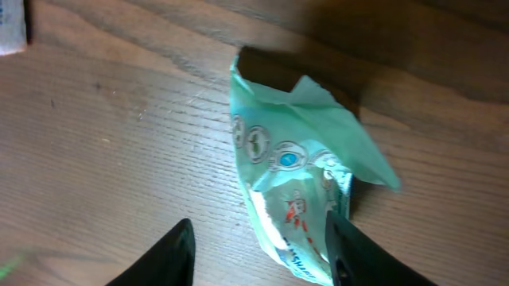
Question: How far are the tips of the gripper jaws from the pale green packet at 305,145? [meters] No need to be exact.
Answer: I estimate 0.04 meters.

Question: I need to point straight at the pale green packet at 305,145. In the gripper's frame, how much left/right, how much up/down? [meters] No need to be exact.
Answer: Move 0.02 meters right and 0.03 meters up.

